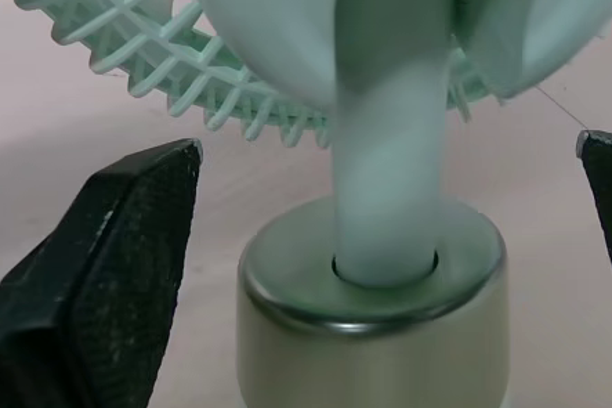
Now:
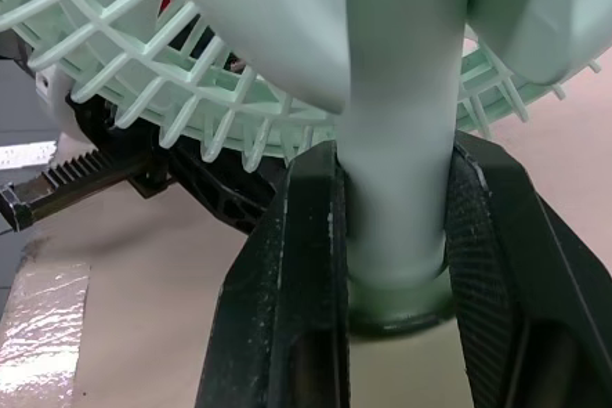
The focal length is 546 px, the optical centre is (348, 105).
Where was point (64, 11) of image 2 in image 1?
moved
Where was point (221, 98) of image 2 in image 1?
moved
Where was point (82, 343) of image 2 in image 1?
out of view
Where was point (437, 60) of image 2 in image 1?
moved
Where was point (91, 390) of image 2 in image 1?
out of view
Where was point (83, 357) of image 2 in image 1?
out of view
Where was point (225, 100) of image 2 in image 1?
moved
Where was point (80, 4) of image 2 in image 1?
moved
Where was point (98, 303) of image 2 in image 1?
out of view
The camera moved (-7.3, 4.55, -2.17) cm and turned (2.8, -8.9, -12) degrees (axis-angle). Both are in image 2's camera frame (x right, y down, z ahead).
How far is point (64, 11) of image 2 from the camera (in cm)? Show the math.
Same point in image 1: it moved, so can't triangulate
Depth by eye ≈ 8.0 cm
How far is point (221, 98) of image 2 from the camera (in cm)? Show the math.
Same point in image 1: it moved, so can't triangulate
Depth by eye ≈ 9.1 cm
